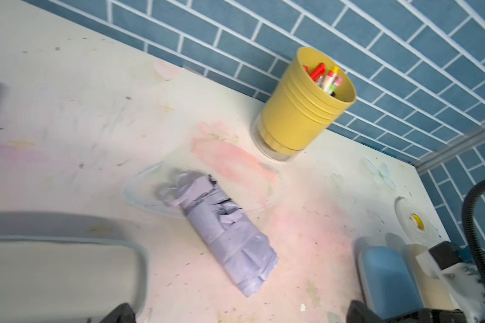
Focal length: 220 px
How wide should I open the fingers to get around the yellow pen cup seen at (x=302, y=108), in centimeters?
10
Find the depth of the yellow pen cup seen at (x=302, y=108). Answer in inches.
13
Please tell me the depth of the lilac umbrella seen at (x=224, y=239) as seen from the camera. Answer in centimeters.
27
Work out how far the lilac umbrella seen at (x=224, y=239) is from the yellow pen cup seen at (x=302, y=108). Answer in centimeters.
22
